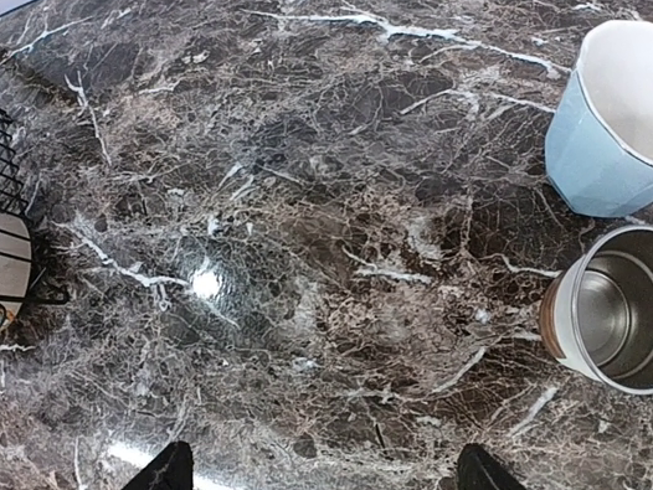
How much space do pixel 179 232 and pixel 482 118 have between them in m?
0.237

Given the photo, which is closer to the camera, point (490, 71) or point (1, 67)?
point (490, 71)

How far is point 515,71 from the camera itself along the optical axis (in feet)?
0.911

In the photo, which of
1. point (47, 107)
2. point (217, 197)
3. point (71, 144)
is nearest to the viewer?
point (217, 197)

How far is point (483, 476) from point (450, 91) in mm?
270

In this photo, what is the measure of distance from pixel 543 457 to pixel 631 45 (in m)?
0.240

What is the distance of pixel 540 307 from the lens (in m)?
0.231

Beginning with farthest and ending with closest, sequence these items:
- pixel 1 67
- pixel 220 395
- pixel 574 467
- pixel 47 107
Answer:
1. pixel 1 67
2. pixel 47 107
3. pixel 220 395
4. pixel 574 467

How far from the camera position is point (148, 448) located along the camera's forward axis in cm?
27.9

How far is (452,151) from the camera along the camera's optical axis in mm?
276

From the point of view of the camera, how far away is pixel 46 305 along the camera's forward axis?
1.092 feet

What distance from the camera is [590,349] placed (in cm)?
22.6

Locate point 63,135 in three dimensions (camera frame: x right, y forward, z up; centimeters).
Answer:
(-27.3, 37.6, 11.5)

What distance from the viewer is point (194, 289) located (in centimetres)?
29.8

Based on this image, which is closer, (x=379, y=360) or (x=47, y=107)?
(x=379, y=360)

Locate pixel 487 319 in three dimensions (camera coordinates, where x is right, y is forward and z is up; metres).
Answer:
(0.099, 0.247, -0.046)

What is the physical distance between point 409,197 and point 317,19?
18.1cm

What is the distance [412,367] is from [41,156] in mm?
416

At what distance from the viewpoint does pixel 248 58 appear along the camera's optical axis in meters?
0.335

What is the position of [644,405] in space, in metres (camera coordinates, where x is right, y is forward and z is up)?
(0.206, 0.208, -0.102)

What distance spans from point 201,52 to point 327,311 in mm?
259

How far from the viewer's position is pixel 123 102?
0.362m

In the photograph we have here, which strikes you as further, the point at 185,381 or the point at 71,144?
the point at 71,144
